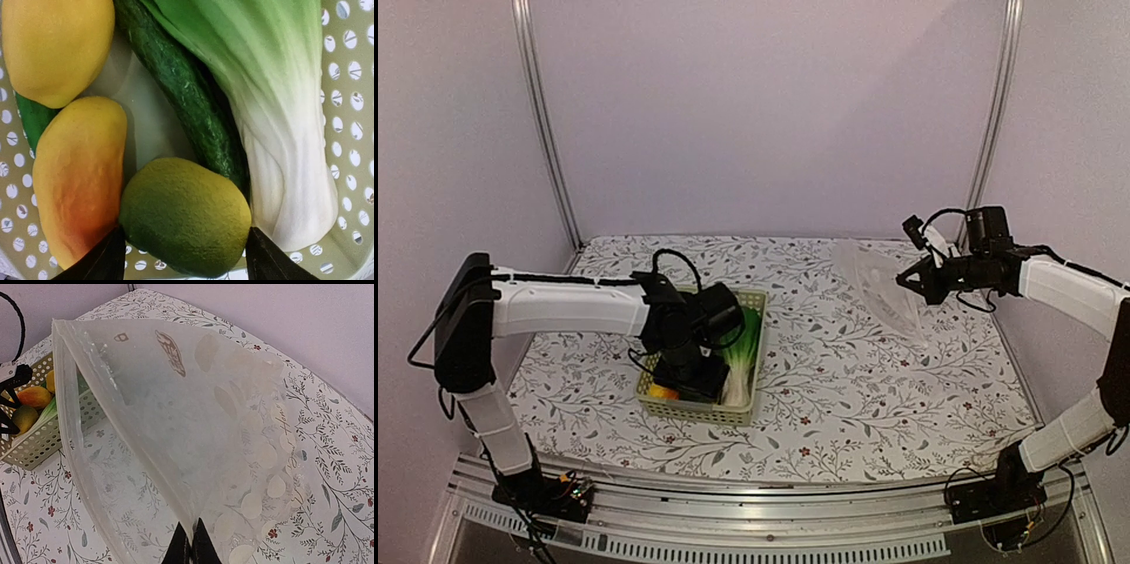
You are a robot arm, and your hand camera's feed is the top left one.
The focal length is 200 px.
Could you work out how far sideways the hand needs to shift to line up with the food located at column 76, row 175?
Looks like 5.0 centimeters left.
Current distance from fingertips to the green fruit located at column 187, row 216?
About 2.7 centimeters straight-line.
